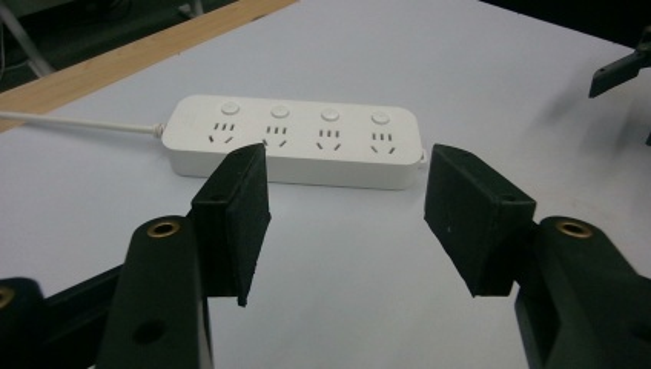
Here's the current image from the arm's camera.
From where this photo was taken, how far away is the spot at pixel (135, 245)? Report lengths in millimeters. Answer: about 70 millimeters
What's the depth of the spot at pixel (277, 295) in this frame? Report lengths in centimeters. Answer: about 21.9 centimeters
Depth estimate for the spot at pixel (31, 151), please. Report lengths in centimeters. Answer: about 28.5 centimeters
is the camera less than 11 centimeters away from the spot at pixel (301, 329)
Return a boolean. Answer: false
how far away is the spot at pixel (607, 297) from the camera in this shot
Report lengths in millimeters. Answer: about 56 millimeters
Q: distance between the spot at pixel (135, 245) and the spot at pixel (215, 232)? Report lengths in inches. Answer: about 0.6 inches
